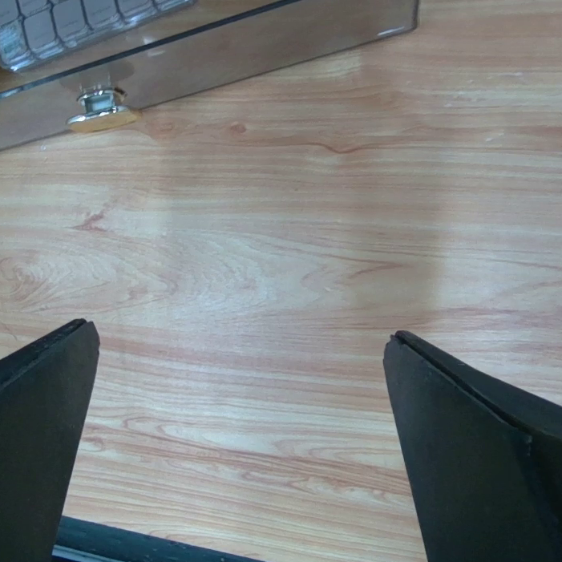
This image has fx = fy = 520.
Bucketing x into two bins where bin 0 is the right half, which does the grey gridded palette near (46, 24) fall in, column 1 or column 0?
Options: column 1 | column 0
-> column 1
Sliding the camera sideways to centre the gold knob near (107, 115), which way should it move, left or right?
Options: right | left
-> left
